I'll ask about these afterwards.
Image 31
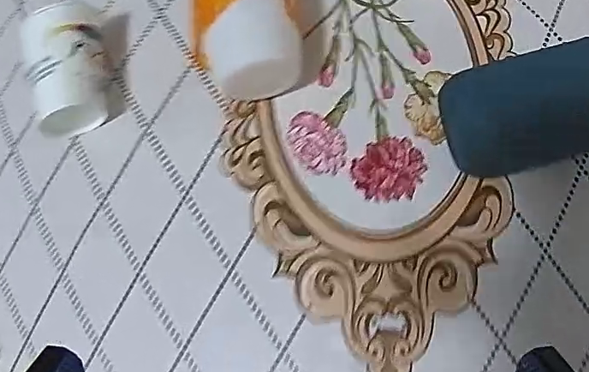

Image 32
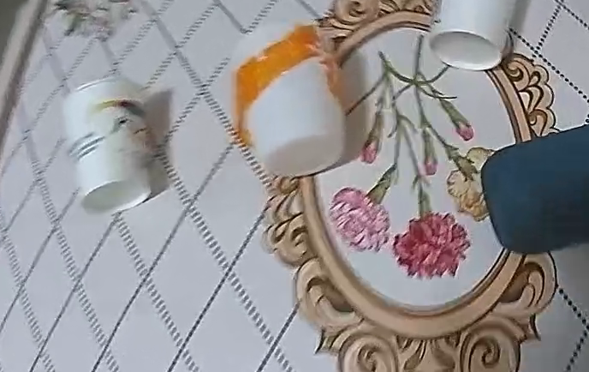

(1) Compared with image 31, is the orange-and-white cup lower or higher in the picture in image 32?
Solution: lower
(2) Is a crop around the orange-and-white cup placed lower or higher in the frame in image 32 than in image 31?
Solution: lower
